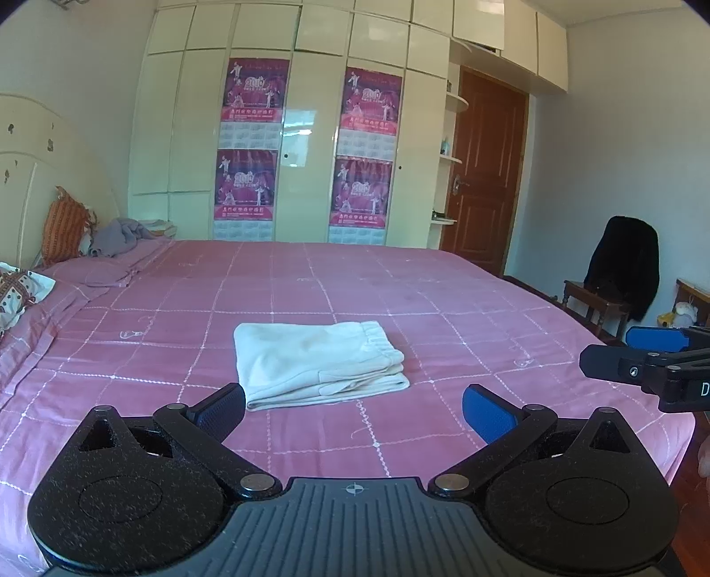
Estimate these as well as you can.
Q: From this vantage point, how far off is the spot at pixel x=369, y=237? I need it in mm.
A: 2363
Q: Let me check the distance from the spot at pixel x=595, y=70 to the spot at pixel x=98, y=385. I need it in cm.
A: 372.9
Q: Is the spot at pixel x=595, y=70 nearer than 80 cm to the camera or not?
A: no
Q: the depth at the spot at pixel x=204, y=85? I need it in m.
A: 1.597
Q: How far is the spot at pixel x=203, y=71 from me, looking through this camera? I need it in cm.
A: 154.9
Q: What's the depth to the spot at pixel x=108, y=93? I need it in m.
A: 1.106
